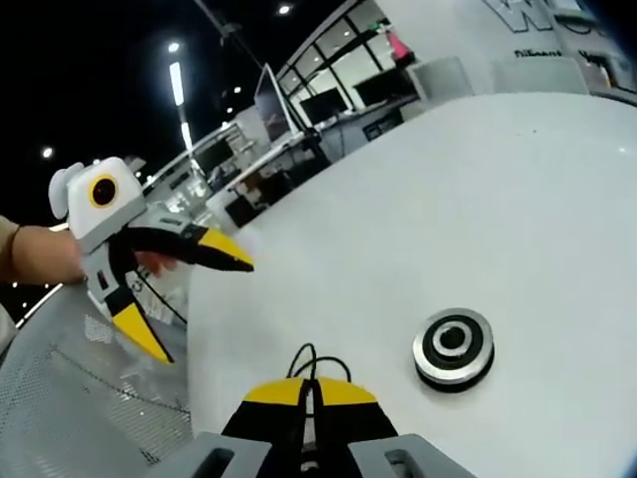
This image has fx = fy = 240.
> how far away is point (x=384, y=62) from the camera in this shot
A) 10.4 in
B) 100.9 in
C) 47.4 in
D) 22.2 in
B
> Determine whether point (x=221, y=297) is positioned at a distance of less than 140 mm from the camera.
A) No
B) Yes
A
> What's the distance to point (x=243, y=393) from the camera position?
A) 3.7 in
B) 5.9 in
B
